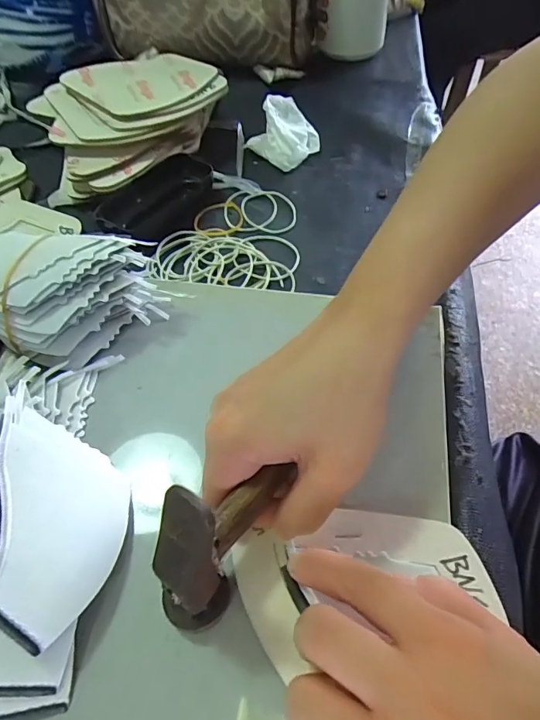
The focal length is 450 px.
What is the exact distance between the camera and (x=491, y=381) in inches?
44.52

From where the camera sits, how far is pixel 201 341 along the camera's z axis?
11.97 inches

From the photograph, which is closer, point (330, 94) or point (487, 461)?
point (487, 461)

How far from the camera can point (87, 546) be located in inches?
8.36

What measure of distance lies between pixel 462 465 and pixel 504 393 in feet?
3.18

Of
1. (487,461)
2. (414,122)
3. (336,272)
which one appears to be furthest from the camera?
(414,122)

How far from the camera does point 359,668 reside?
0.502 ft

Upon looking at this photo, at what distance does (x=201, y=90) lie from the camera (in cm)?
43.1

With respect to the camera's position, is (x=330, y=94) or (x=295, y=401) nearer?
(x=295, y=401)

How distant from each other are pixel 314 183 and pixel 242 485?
336 mm

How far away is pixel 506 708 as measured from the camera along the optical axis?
14.2 cm

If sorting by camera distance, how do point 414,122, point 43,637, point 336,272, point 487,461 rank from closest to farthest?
point 43,637
point 487,461
point 336,272
point 414,122

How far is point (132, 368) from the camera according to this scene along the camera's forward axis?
296 mm

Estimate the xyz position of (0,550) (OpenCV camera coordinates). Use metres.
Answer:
(-0.116, 0.081, 0.194)

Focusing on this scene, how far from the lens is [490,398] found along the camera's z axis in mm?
1096

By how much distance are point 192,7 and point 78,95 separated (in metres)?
0.17

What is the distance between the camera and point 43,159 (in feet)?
1.57

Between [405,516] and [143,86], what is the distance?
0.43 metres

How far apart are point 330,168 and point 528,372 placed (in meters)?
0.93

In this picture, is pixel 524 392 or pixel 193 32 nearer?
pixel 193 32

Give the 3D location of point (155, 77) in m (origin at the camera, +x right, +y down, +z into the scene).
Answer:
(-0.110, -0.272, 0.436)

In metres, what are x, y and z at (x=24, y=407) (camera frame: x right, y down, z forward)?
(-0.129, 0.025, 0.237)

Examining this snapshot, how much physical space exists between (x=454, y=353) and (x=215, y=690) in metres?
0.24
